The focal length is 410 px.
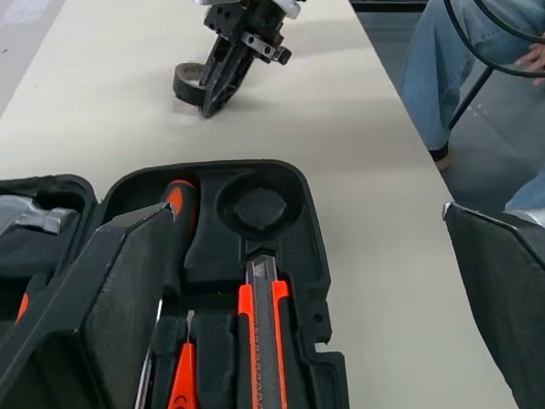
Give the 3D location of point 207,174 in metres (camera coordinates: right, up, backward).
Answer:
(-0.046, 0.022, -0.291)

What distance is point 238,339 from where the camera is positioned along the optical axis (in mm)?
214

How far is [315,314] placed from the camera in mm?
213

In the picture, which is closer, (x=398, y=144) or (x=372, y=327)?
(x=372, y=327)

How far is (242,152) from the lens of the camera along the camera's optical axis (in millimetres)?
336

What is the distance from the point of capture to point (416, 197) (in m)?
0.291

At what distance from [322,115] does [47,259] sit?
24.1 cm

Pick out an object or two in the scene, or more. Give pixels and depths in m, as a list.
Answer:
- utility knife (262, 350): 0.207 m

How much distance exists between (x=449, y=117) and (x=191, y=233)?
942mm

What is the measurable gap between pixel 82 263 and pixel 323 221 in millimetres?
225

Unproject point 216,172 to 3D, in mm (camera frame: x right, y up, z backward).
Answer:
(-40, 23, -291)

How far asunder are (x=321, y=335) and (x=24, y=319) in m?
0.164

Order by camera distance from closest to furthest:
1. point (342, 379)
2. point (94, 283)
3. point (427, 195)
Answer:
point (94, 283) → point (342, 379) → point (427, 195)

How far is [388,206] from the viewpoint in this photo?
11.31 inches

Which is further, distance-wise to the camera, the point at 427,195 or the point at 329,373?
the point at 427,195

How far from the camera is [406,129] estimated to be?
1.123ft

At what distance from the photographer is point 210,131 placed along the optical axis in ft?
1.177

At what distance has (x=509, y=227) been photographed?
7.7cm
